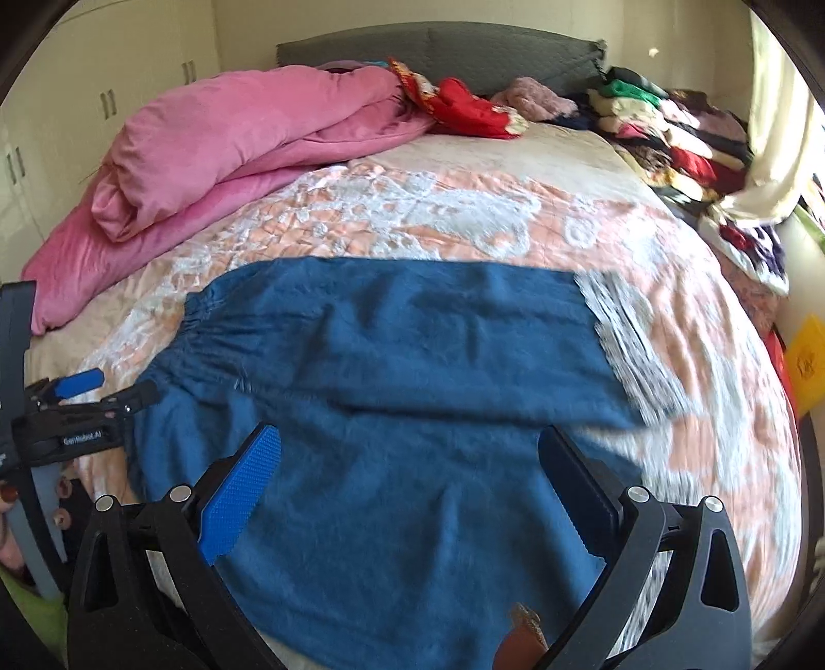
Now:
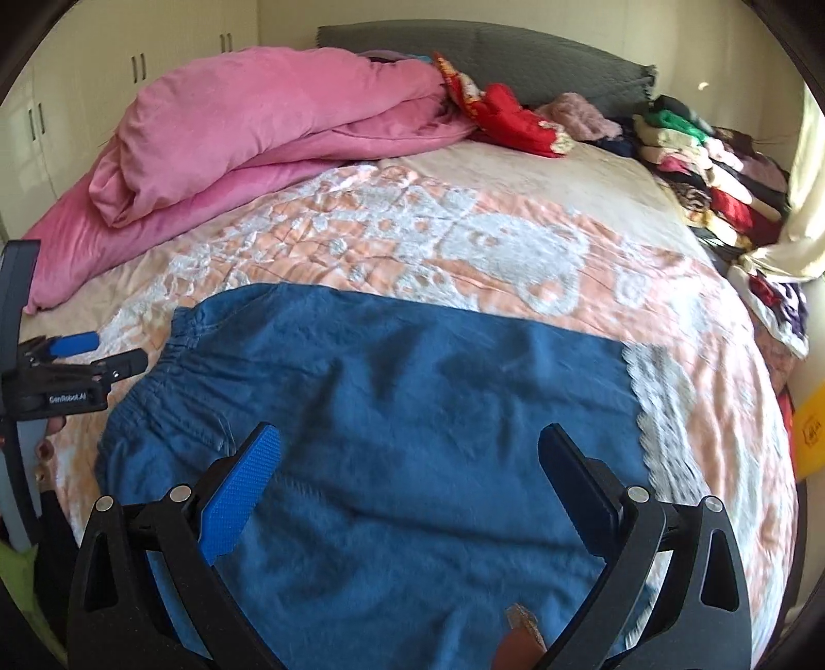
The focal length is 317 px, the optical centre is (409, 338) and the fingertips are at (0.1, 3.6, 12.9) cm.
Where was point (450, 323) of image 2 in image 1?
[417, 269]
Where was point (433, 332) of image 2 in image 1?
[404, 276]
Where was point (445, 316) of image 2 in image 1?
[413, 264]
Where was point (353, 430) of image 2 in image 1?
[346, 349]
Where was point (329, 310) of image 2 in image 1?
[318, 272]
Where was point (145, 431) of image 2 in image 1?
[169, 385]
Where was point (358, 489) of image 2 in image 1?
[352, 387]
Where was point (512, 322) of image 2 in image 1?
[470, 264]
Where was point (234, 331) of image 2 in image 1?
[241, 297]
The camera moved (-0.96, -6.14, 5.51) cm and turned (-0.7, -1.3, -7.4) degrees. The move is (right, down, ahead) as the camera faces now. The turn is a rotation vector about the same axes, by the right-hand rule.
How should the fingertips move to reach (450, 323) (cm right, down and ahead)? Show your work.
Same point in image 1: (417, 269)
Lens distortion: small
Corrected for the turn = (417, 269) rotated by (0.7, 1.3, 7.4) degrees = (433, 267)
Disparity in y = 267 - 323 = -56 px
Pixels from centre = 267 - 338 = -71 px
Depth = (focal length * move down - pixels from centre * move ahead) / disparity = (317 * (-6.14) - (-71) * 5.51) / (-56) = (-1946.38 - (-391.21)) / (-56) = -1555.17 / (-56) = 27.8 cm
Right of the camera = (x - centre x) * depth / focal length = (450 - 409) * 27.8 / 317 = 3.6 cm
Down from the camera = (y - centre y) * depth / focal length = (323 - 338) * 27.8 / 317 = -1.3 cm
Offset = (right, down, depth) - fingertips = (3.6, -1.3, 27.8) - (0.1, 3.6, 12.9) = (3.5, -4.9, 14.9) cm
Between the fingers? no
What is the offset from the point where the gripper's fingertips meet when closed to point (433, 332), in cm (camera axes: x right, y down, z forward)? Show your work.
Same point in image 1: (404, 276)
Lens distortion: small
Corrected for the turn = (404, 276) rotated by (0.7, 1.3, 7.4) degrees = (419, 272)
Disparity in y = 272 - 332 = -60 px
Pixels from centre = 272 - 338 = -66 px
Depth = (focal length * move down - pixels from centre * move ahead) / disparity = (317 * (-6.14) - (-66) * 5.51) / (-60) = (-1946.38 - (-363.66)) / (-60) = -1582.72 / (-60) = 26.4 cm
Right of the camera = (x - centre x) * depth / focal length = (433 - 409) * 26.4 / 317 = 2.0 cm
Down from the camera = (y - centre y) * depth / focal length = (332 - 338) * 26.4 / 317 = -0.5 cm
Offset = (right, down, depth) - fingertips = (2.0, -0.5, 26.4) - (0.1, 3.6, 12.9) = (1.9, -4.1, 13.5) cm
Between the fingers? no
